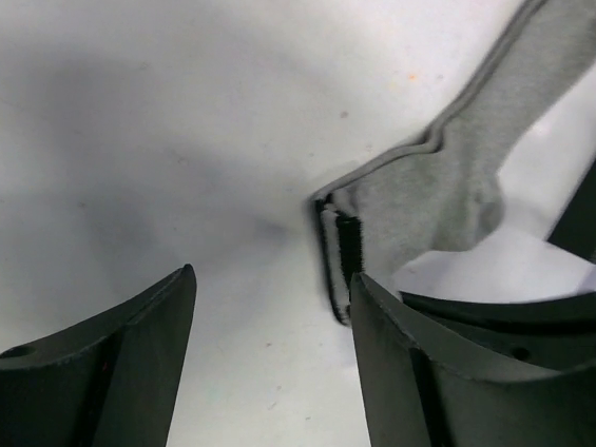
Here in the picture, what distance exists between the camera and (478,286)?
1.199 feet

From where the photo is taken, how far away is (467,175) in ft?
0.87

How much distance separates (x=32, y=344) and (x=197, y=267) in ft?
0.30

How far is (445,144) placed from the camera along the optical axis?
235 mm

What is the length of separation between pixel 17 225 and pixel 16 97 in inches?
1.50

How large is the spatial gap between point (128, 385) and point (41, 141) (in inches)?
2.96

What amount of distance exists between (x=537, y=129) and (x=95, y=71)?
295 mm

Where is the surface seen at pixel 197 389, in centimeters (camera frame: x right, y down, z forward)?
(-5.1, 8.4, 20.5)

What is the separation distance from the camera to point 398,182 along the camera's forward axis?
22.7 centimetres

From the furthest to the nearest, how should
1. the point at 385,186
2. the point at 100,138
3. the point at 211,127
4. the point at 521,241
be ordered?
the point at 521,241 > the point at 385,186 > the point at 211,127 > the point at 100,138

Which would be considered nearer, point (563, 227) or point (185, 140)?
point (185, 140)

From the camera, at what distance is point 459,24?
0.20 metres

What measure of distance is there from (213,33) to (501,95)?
18.7 cm

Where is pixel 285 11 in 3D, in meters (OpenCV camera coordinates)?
(-0.004, -0.074, 0.144)

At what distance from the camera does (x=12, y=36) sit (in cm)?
10.3

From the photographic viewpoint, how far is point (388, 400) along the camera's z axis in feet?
0.30

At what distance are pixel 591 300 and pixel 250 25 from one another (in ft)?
0.66

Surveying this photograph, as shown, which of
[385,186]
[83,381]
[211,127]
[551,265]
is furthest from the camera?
[551,265]

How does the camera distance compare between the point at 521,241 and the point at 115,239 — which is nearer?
the point at 115,239

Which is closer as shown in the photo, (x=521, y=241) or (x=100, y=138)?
(x=100, y=138)

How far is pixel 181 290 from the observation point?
0.422ft

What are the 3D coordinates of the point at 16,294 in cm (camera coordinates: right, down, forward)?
(-9.2, 2.3, 13.1)

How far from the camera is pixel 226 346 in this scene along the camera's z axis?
204 millimetres
